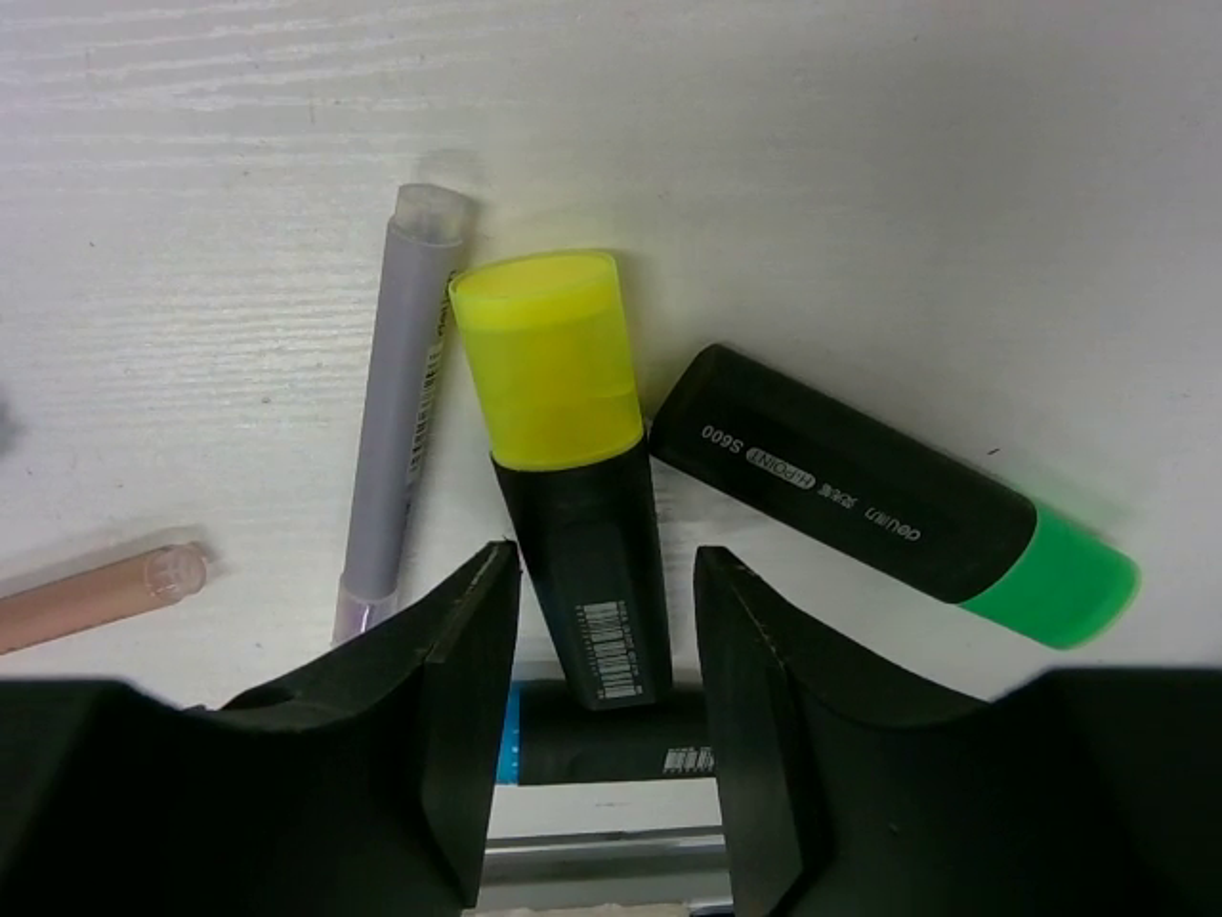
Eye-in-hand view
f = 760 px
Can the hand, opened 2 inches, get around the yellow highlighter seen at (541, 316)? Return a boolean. true
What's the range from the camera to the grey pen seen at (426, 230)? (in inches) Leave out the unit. 4.5
